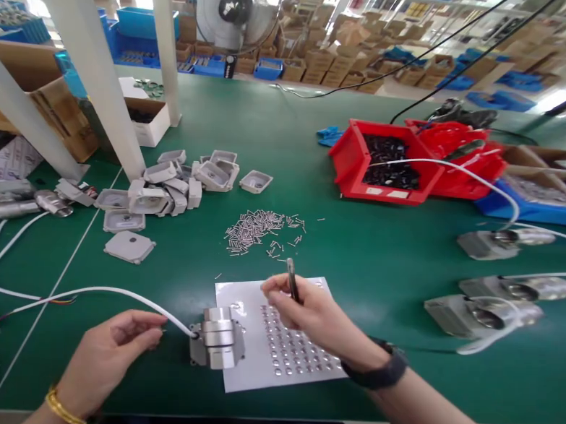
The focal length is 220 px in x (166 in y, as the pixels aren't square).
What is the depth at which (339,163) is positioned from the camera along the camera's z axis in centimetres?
63.7

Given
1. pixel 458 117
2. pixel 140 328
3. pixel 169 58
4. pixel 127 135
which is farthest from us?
pixel 458 117

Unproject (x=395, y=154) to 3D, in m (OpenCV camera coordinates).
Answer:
(0.250, -0.180, 0.621)

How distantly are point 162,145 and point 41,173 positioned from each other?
0.934ft

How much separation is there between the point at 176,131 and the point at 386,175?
0.550 meters

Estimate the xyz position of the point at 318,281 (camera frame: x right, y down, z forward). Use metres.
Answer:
(0.054, 0.153, 0.403)

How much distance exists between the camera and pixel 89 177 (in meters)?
0.419

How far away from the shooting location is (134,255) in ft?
0.992

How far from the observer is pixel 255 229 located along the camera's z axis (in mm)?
432

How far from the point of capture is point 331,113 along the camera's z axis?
104.6 cm

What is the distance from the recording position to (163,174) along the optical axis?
0.349m

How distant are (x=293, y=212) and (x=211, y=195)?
0.601 feet

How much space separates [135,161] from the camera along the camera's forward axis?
335 mm

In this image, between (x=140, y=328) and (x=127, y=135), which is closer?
(x=140, y=328)

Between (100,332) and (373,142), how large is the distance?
2.292 feet

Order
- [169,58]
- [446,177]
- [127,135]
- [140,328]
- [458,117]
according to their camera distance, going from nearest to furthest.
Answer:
[140,328] < [127,135] < [169,58] < [446,177] < [458,117]

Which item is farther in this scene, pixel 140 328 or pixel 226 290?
pixel 226 290

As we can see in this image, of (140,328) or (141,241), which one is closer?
(140,328)

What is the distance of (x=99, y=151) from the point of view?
1.364 feet

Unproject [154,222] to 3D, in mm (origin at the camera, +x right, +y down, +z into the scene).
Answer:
(-238, 28, 377)

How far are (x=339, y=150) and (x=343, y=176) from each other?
11.2 cm

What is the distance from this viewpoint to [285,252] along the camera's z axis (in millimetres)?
423

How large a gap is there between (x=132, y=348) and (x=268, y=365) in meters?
0.182
